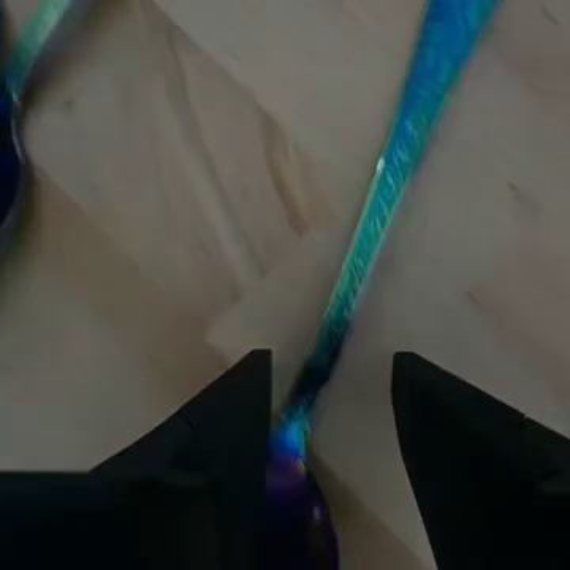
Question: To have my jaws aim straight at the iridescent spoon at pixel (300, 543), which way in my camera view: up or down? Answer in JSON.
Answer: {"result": "down"}

